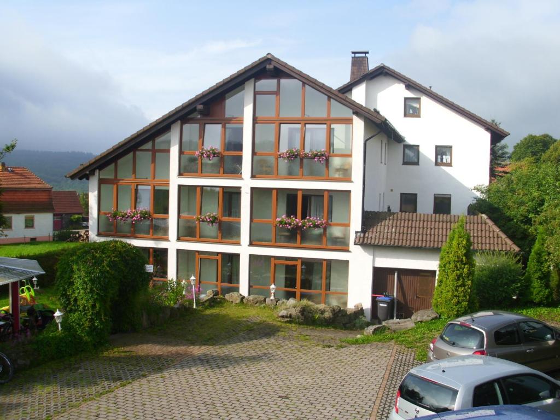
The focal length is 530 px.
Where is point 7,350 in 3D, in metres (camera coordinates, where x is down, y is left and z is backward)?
(3.08, 5.98, -11.62)

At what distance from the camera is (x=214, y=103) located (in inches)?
844

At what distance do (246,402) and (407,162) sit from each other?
2115 cm

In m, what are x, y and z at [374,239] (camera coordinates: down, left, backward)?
(1.08, -3.49, -19.59)

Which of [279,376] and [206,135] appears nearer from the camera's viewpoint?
[279,376]

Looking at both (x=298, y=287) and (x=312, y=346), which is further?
(x=298, y=287)

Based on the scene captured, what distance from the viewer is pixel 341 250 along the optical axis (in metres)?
20.2

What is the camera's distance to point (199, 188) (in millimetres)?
21719

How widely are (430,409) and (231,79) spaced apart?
15.8 metres

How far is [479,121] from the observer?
27406 millimetres

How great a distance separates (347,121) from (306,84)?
7.03 feet

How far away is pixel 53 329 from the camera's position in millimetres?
13047

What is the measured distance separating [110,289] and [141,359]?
1.94m

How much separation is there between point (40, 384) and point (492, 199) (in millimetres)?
19639

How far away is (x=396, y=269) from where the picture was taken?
19.6 m

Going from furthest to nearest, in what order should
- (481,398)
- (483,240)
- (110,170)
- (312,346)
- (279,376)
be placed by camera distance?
(110,170), (483,240), (312,346), (279,376), (481,398)

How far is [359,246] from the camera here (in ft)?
65.4

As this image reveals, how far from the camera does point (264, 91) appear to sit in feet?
68.6

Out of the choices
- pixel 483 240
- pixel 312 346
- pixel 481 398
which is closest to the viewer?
pixel 481 398

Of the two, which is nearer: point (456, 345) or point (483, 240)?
point (456, 345)

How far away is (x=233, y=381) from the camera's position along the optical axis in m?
11.3

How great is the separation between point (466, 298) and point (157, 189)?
12959mm

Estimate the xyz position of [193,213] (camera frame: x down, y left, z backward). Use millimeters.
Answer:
(149, 3604, -22141)
